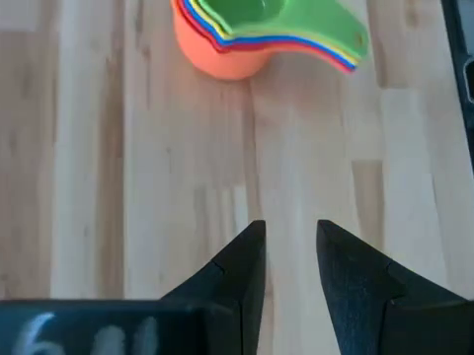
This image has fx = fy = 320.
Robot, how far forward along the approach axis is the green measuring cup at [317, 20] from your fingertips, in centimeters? 14.3 cm
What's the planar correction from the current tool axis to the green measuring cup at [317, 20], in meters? right: 0.024 m and up: 0.084 m
